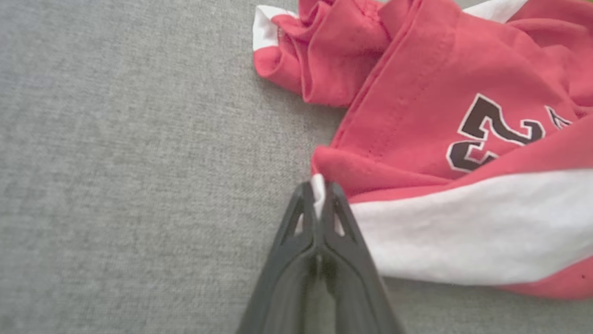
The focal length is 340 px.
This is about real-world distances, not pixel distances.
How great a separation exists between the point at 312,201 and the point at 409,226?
0.034 metres

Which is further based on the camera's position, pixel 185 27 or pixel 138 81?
pixel 185 27

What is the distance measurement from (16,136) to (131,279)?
0.052 meters

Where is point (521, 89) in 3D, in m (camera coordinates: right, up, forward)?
(0.087, 0.030, 0.124)

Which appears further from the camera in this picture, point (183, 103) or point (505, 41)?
point (505, 41)

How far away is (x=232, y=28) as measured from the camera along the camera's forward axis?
0.147 meters

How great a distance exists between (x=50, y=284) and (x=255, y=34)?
11.6cm

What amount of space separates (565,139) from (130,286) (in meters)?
0.147

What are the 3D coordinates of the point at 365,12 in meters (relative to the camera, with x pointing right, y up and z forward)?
(0.025, 0.055, 0.118)

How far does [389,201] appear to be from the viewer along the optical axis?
103 mm

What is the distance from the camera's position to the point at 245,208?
0.106m

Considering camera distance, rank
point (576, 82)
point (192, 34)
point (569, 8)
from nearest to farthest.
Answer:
point (192, 34) < point (576, 82) < point (569, 8)

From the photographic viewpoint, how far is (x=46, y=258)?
3.31 inches

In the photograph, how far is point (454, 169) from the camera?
0.387 feet

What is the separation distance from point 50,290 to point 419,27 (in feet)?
0.418

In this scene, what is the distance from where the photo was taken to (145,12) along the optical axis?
0.136 metres

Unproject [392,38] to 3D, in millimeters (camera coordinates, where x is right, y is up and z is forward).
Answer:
(33, 45, 115)

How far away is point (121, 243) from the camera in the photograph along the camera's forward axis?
3.58 inches

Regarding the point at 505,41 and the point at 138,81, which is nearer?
the point at 138,81

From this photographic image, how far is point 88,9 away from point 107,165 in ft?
0.227

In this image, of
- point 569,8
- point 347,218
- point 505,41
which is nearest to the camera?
point 347,218

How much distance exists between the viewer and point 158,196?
3.93 inches

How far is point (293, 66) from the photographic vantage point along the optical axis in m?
0.125
